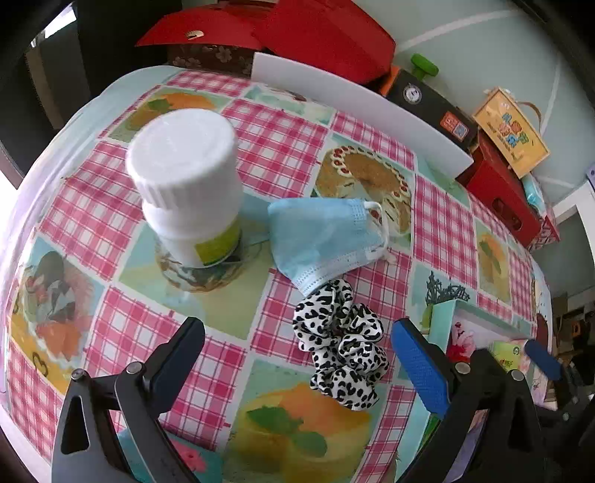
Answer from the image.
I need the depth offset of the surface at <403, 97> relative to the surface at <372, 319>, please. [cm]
The range offset of the surface at <403, 97> beyond the surface at <372, 319> is 10.5 centimeters.
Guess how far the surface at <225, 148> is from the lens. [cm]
The estimated depth of the surface at <225, 148> from the camera is 8.1 centimeters.
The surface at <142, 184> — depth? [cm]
From the lens, the surface at <142, 184> is about 7.0 centimeters away.
